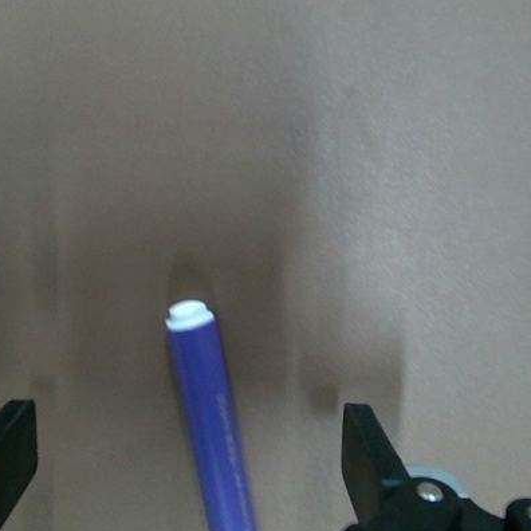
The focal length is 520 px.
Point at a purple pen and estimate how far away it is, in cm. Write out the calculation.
Location: (191, 326)
Edges: (188, 423), (233, 414)
Apparent size = √((233 − 188)² + (423 − 414)²) = 46 px
Real size ≈ 1.4 cm
Distance from the camera = focal length × real size / apparent size = 520 × 1.4 / 46 = 15.8 cm
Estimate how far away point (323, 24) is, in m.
0.157
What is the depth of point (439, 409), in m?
0.161
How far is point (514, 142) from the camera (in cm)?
15.5
